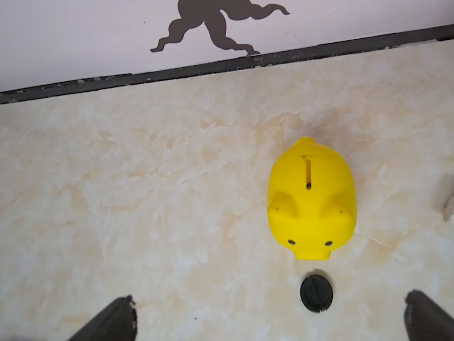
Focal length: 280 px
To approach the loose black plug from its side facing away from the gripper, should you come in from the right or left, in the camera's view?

right

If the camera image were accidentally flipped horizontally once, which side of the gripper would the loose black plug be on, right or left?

left

